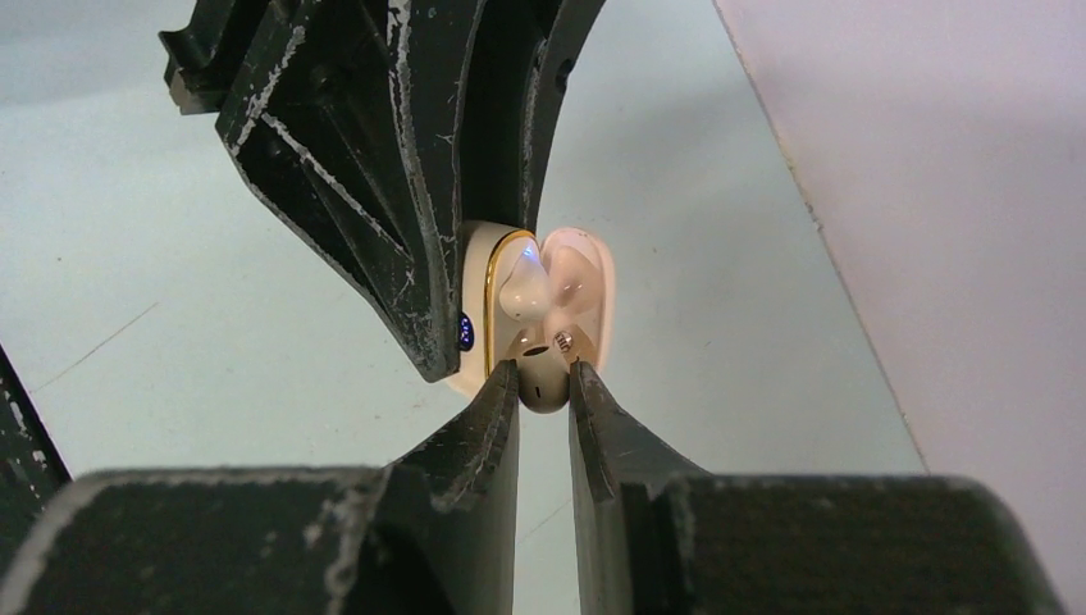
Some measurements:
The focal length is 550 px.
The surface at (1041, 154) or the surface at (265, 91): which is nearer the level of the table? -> the surface at (1041, 154)
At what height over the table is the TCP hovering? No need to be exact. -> ~0.26 m
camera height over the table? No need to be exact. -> ~0.40 m
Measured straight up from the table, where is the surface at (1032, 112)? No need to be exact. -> ~0.21 m
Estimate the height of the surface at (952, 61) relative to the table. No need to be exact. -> ~0.18 m
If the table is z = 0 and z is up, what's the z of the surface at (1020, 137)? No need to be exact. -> ~0.20 m
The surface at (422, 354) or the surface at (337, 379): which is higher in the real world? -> the surface at (422, 354)
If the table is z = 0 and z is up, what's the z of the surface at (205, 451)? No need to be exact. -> ~0.00 m
